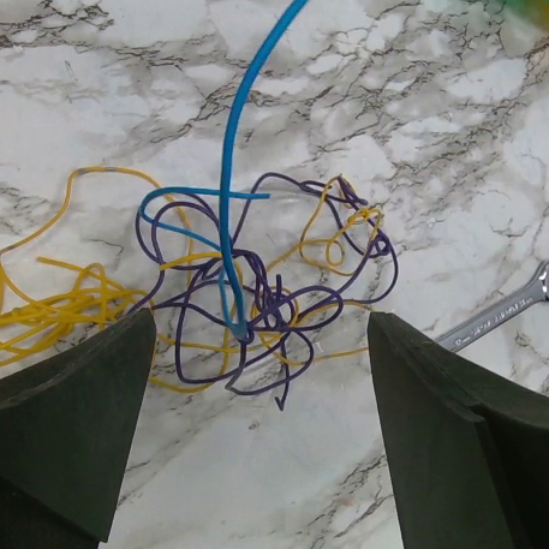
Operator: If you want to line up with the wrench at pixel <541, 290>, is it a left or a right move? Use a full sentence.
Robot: In the photo, the wrench at pixel <541, 290> is found to the right of the gripper.
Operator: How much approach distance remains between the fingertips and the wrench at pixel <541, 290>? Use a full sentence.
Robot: Along where the gripper points, the separation between its tips and the wrench at pixel <541, 290> is 0.104 meters.
